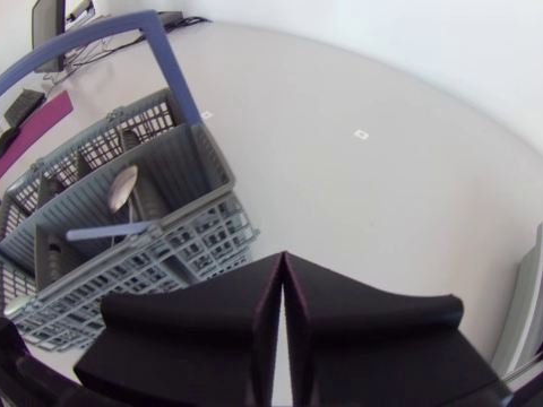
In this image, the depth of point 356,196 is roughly 10.7 inches.
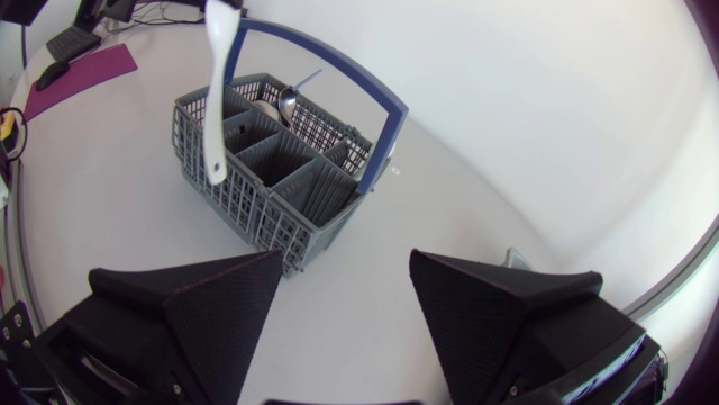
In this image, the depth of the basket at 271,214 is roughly 8.3 inches.
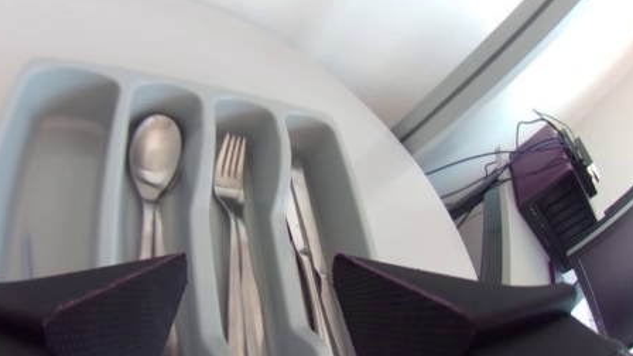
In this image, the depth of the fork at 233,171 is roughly 10.5 inches.
